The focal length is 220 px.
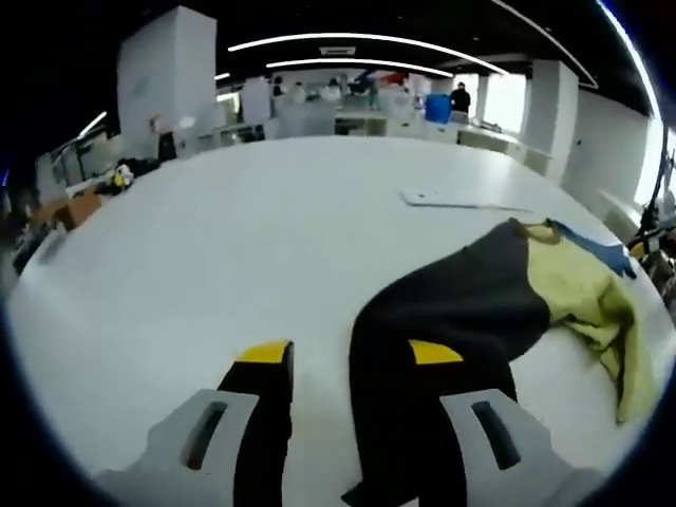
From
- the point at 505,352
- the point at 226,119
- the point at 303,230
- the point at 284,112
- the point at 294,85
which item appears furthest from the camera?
the point at 294,85

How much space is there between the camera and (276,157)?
54.4cm

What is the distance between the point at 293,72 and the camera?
453.7 cm

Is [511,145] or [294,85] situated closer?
[511,145]

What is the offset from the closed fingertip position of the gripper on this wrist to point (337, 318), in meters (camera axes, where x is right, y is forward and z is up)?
(-0.005, 0.042, -0.004)

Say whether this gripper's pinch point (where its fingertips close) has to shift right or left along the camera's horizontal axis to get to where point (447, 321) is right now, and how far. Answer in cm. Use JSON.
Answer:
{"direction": "right", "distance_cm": 7.8}

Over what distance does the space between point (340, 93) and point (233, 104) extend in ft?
12.286

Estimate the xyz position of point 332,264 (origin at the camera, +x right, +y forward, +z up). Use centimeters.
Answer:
(-1.4, 21.5, -1.6)

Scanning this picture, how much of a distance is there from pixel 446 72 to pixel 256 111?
6.009 meters

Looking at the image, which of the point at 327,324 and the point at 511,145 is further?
the point at 511,145

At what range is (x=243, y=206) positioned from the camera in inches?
12.45

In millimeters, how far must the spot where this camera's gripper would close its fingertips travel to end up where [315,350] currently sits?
34

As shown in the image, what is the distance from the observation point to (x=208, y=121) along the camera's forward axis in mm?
1701

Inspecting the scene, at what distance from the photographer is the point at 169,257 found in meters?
0.217

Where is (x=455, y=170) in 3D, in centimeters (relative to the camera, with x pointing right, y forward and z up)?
(27.1, 49.0, 19.2)

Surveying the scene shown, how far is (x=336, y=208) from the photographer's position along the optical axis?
0.306 m

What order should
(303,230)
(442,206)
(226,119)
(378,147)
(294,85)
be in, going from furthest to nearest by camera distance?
(294,85), (226,119), (378,147), (442,206), (303,230)

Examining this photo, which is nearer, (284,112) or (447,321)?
(447,321)

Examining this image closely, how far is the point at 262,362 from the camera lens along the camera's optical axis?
3.34 inches

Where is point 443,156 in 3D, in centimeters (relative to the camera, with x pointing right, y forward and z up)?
(29.2, 59.8, 27.6)

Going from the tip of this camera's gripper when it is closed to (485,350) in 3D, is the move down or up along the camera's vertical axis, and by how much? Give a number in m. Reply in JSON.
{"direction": "down", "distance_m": 0.022}

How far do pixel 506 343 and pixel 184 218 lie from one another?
1.445ft

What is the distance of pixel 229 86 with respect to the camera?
4.064 m

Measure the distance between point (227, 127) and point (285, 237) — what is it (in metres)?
2.200

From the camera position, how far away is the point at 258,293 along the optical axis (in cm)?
18.3

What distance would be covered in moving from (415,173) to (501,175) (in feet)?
1.035

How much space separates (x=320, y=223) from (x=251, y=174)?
26.9cm
